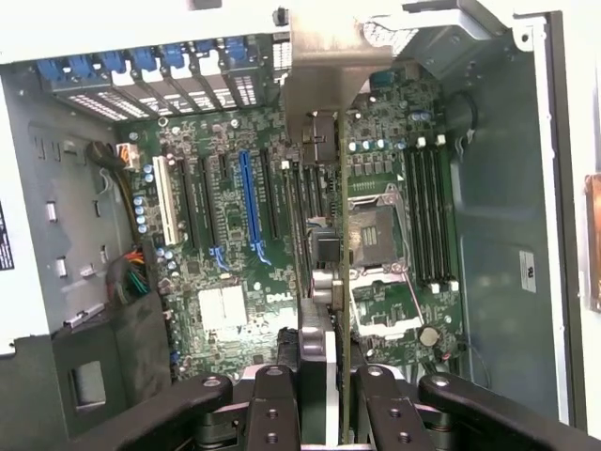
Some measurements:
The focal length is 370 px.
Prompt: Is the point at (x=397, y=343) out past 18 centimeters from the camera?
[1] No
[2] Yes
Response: [2] Yes

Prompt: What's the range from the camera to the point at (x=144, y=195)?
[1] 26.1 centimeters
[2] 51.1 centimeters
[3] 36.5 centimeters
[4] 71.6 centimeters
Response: [3] 36.5 centimeters

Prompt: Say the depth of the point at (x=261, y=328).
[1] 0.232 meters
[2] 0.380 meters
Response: [2] 0.380 meters

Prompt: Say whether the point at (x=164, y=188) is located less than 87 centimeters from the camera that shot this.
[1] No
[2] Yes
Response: [2] Yes

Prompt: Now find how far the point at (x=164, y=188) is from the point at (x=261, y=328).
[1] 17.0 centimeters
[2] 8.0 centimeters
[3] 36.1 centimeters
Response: [1] 17.0 centimeters

